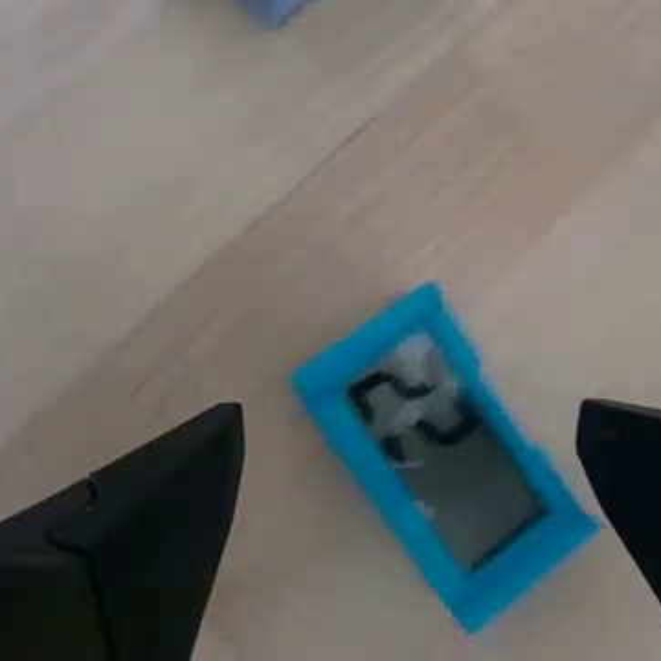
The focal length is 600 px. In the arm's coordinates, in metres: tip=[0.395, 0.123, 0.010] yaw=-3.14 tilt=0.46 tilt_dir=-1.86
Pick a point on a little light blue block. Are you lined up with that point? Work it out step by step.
Little light blue block: pixel (481, 584)
Where the gripper would land: (409, 425)
Offset right in the picture ≈ 0.015 m
Offset up in the picture ≈ -0.032 m
Picture right, in the arm's axes = (cos(yaw), sin(yaw)) = (cos(-3.14), sin(-3.14)) = (-1.000, -0.002)
Picture up, in the arm's axes = (-sin(yaw), cos(yaw)) = (0.002, -1.000)
Move = offset right × picture right + offset up × picture up = 0.015 × (-1.000, -0.002) + (-0.032) × (0.002, -1.000) = (-0.015, 0.032) m
Target = tip + move = (0.395, 0.123) + (-0.015, 0.032) = (0.380, 0.155) m
Length of the move = √((-0.015)² + 0.032²) = 0.035 m
Lined up (within 0.02 m)? 0.035 ≥ 0.02, so no
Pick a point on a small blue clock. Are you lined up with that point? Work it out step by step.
Small blue clock: pixel (478, 505)
Where the gripper would land: (409, 425)
Offset right in the picture ≈ 0.014 m
Offset up in the picture ≈ -0.016 m
Picture right, in the arm's axes = (cos(yaw), sin(yaw)) = (cos(-3.14), sin(-3.14)) = (-1.000, -0.002)
Picture up, in the arm's axes = (-sin(yaw), cos(yaw)) = (0.002, -1.000)
Move = offset right × picture right + offset up × picture up = 0.014 × (-1.000, -0.002) + (-0.016) × (0.002, -1.000) = (-0.014, 0.016) m
Target = tip + move = (0.395, 0.123) + (-0.014, 0.016) = (0.381, 0.139) m
Length of the move = √((-0.014)² + 0.016²) = 0.021 m
Lined up (within 0.02 m)? 0.021 ≥ 0.02, so no
